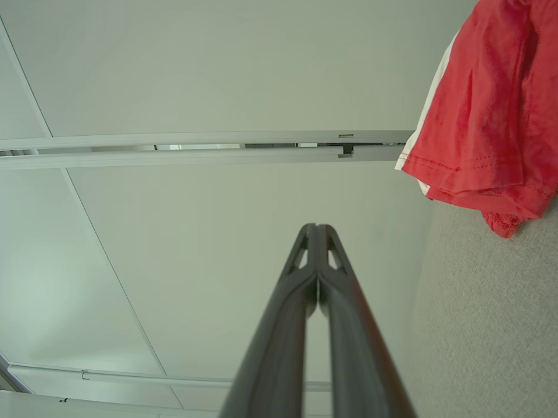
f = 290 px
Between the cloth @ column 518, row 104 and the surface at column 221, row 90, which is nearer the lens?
cloth @ column 518, row 104
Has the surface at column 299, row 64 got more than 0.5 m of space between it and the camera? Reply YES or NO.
NO
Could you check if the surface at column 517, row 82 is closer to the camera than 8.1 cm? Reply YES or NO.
NO
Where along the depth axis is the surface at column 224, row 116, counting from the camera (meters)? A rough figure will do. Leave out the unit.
0.41
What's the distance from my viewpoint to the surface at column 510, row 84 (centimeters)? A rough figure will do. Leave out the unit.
12
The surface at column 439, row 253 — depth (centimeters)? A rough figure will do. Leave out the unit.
27
